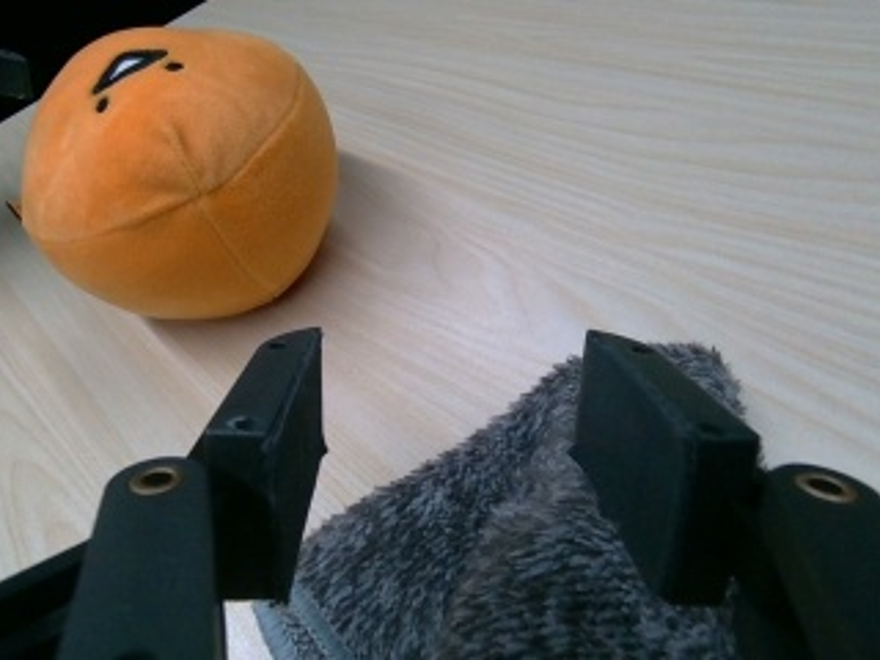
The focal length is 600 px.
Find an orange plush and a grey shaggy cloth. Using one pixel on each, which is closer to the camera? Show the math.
Orange plush: pixel (180, 177), depth ≈ 19.0 cm
Grey shaggy cloth: pixel (529, 600), depth ≈ 10.5 cm
Compare the depths: 10.5 < 19.0
Answer: grey shaggy cloth
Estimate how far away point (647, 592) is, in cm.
10.6
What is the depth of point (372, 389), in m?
0.214
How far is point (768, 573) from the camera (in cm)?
6.1
